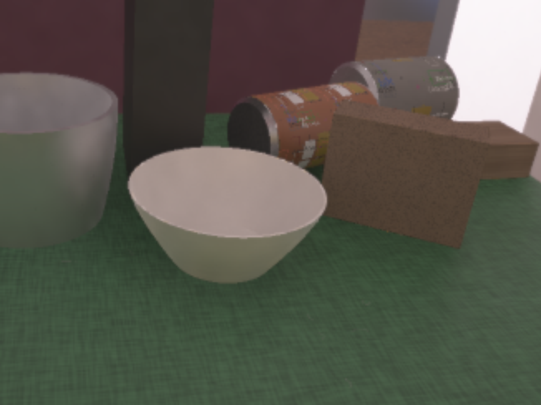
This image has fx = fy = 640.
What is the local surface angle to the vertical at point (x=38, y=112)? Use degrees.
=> 5
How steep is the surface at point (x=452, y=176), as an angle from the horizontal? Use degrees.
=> 90
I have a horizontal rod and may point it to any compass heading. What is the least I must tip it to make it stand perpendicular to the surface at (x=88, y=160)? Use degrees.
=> 4
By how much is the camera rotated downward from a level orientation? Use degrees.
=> 27
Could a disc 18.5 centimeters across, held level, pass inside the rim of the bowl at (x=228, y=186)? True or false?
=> false
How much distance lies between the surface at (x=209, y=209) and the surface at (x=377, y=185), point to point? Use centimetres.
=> 11.8
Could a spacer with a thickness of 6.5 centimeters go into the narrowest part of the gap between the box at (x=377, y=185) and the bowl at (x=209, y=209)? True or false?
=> false
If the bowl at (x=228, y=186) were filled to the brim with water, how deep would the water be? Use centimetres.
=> 4.6
